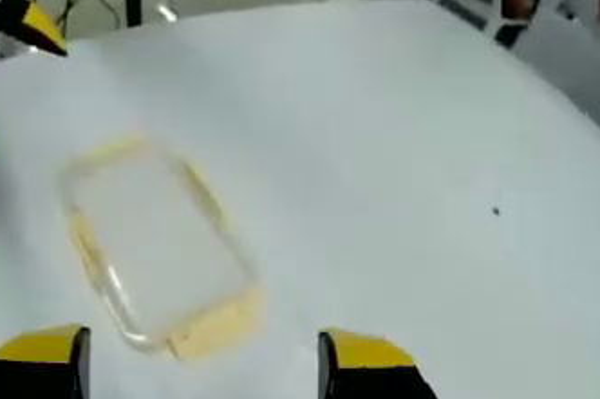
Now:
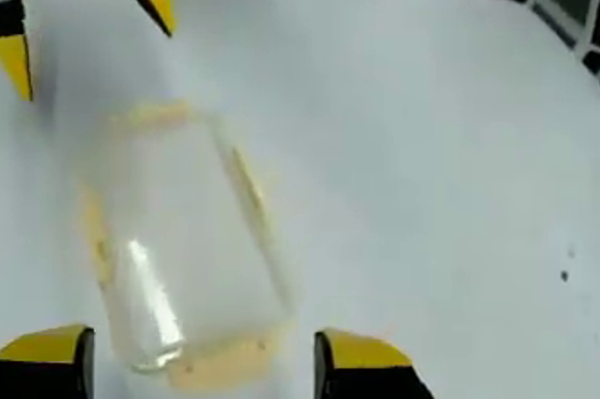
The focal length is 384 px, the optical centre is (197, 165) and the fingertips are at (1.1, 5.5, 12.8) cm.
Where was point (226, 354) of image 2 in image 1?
[209, 318]
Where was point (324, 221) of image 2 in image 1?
[270, 208]
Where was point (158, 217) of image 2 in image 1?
[127, 229]
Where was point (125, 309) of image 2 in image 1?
[117, 302]
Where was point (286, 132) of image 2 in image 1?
[223, 145]
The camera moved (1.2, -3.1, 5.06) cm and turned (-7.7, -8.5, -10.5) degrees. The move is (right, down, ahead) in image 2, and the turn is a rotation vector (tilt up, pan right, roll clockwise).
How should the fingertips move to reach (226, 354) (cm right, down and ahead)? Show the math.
Match in image 1: (209, 318)
Lens distortion: too large to triangulate
Estimated depth ≈ 19.2 cm
Right of the camera ≈ 1.6 cm
Down from the camera ≈ 10.4 cm
Offset = (right, down, depth) − fingertips = (1.6, 10.4, 19.2) − (1.1, 5.5, 12.8) = (0.5, 4.9, 6.4) cm
Between the fingers? no
